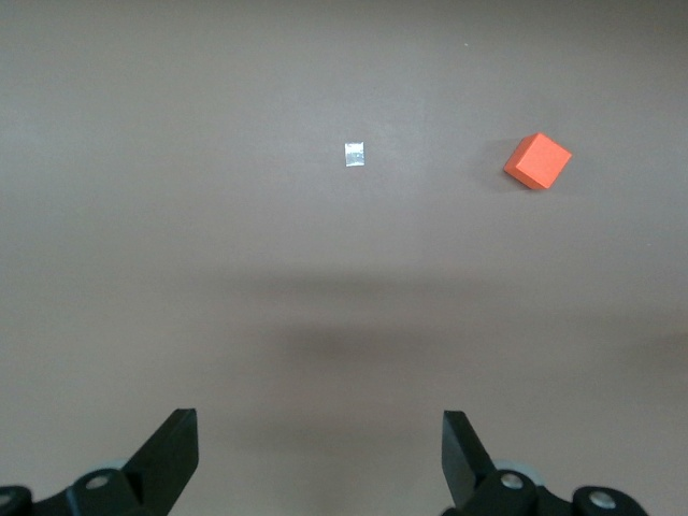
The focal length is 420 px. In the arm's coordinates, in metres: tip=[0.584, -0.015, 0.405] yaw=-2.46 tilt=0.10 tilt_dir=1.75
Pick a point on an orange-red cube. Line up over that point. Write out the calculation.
Orange-red cube: pixel (539, 158)
Where the gripper would land: (354, 254)
Offset right in the image ≈ 0.224 m
Offset up in the image ≈ 0.121 m
Image right, in the arm's axes = (cos(yaw), sin(yaw)) = (cos(-2.46), sin(-2.46)) = (-0.777, -0.630)
Image up, in the arm's axes = (-sin(yaw), cos(yaw)) = (0.630, -0.777)
Move = offset right × image right + offset up × image up = 0.224 × (-0.777, -0.630) + 0.121 × (0.630, -0.777) = (-0.098, -0.235) m
New position = tip + move = (0.584, -0.015) + (-0.098, -0.235) = (0.486, -0.250) m
Distance to move = √((-0.098)² + (-0.235)²) = 0.255 m
Already lined up (within 0.02 m)? 0.255 ≥ 0.02, so no
